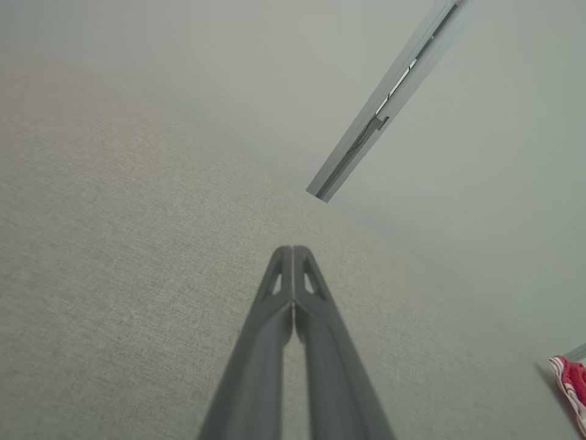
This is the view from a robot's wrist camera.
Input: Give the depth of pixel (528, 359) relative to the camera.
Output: 418 mm
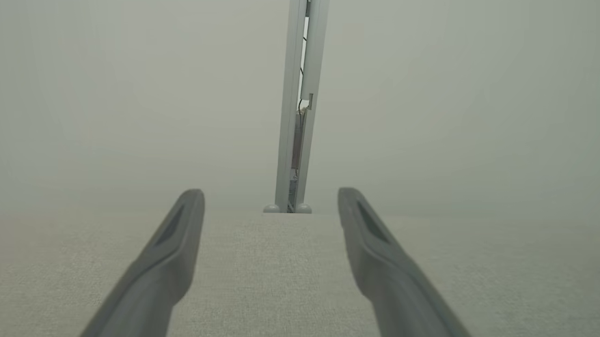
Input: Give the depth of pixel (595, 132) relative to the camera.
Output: 786 mm
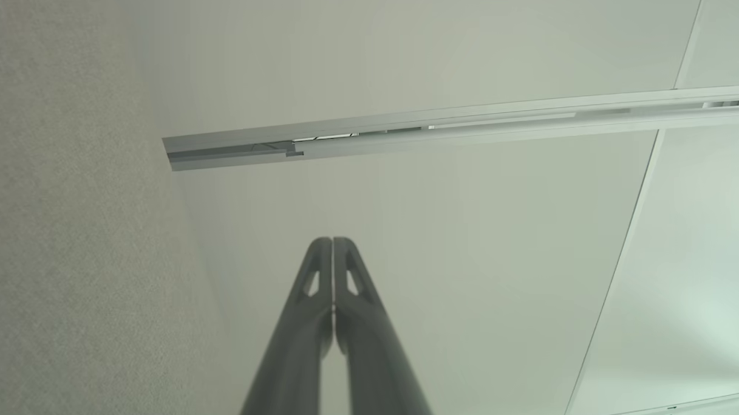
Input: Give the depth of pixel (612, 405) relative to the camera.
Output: 1214 mm
